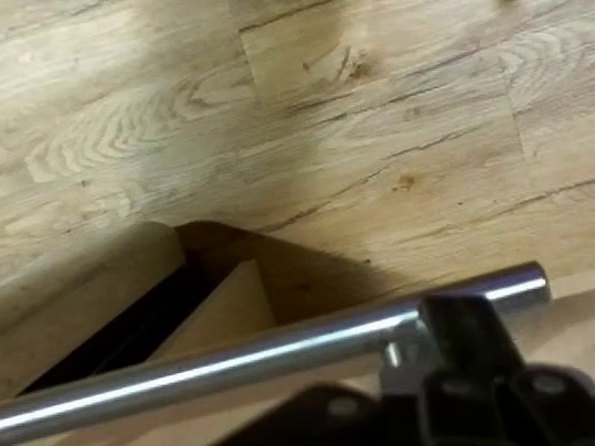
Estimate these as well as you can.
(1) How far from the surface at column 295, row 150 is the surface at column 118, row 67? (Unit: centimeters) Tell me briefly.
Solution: Somewhere around 23.3 centimetres.
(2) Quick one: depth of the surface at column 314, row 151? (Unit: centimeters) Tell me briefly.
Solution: 96.1 centimetres from the camera.
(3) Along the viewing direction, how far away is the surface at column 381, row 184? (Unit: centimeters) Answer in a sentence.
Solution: The depth is 95.7 centimetres.
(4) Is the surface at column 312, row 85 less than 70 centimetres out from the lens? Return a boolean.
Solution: False
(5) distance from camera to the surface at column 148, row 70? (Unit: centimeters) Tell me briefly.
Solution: Looks like 97.2 centimetres.
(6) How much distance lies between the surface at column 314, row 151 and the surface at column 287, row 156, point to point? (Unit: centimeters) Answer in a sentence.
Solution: It's about 3.2 centimetres.
